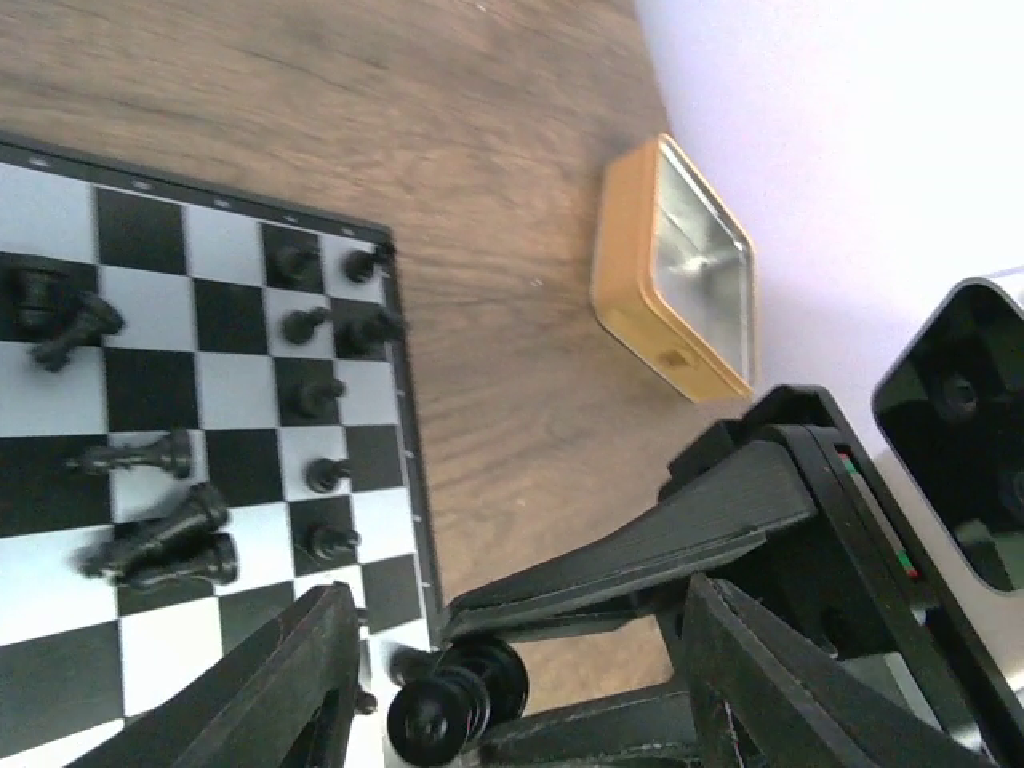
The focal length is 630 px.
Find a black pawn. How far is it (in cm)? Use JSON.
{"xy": [98, 319], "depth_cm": 21.2}
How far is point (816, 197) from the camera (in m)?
0.678
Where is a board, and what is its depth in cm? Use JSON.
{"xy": [176, 248], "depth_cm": 25.2}
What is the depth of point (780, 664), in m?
0.066
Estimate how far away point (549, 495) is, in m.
0.415
